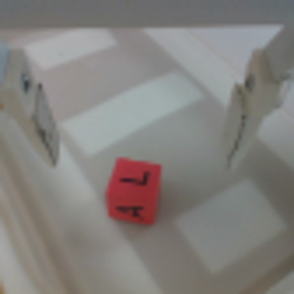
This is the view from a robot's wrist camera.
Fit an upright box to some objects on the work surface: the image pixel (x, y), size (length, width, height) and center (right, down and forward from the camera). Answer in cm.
red letter cube: [134, 190]; [3.7, 3.6, 3.7]; [-0.8, 3.5, 28.1] cm

